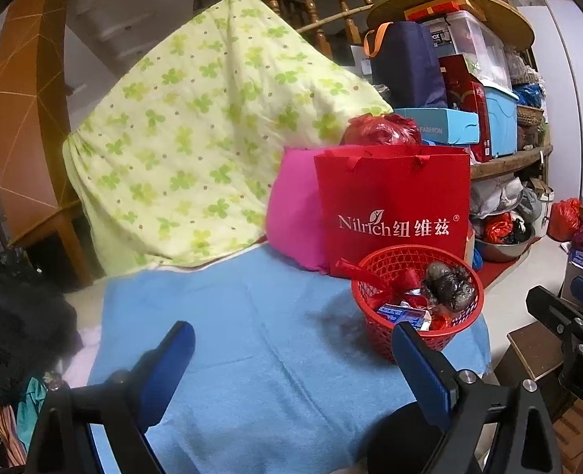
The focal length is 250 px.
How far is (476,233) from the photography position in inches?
45.02

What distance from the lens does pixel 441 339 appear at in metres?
0.308

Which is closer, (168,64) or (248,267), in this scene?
(248,267)

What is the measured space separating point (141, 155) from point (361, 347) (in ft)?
3.822

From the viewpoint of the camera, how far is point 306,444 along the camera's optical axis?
282 mm

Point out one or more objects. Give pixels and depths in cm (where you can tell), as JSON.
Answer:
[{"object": "red basket", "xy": [380, 331]}, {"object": "blue towel", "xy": [251, 342], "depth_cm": 50.5}, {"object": "red paper bag", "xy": [393, 210], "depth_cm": 47.2}, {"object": "crumpled dark plastic wad", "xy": [448, 286], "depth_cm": 37.3}]

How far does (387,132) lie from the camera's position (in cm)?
58.3

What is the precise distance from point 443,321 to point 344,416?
0.222 metres

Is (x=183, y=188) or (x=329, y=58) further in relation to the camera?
(x=329, y=58)

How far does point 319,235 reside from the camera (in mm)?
681

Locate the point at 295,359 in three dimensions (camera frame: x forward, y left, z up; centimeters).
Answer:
(44.0, -0.8, -23.1)

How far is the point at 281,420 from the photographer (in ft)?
1.069

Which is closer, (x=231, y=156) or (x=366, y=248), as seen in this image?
(x=366, y=248)

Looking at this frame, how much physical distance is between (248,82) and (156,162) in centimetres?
54.8

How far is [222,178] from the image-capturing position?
3.738 ft

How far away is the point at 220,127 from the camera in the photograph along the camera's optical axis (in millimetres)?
1086

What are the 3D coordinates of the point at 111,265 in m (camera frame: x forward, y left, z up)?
(1.028, 0.901, -0.127)

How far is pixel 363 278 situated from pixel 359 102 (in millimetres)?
626
